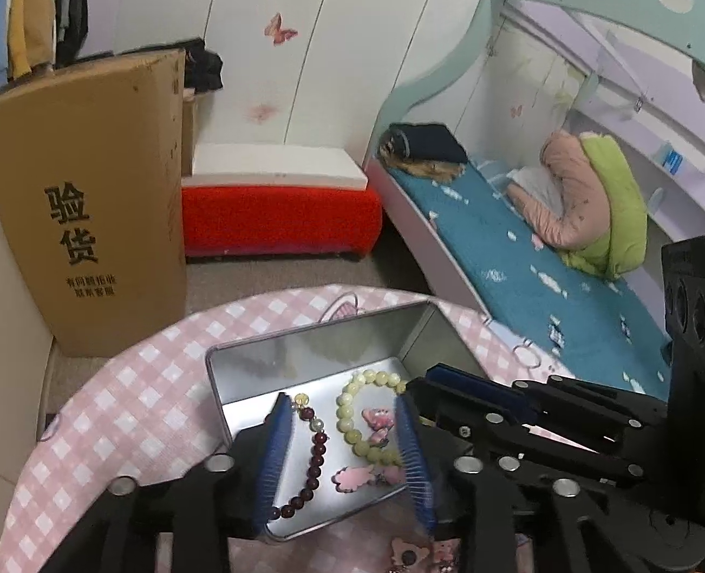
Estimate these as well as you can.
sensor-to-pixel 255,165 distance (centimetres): 112
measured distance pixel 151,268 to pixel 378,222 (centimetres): 89
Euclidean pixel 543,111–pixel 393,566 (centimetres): 207
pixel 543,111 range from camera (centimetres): 149
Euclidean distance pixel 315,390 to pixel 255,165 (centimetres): 108
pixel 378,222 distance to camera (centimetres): 134
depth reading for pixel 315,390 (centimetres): 22
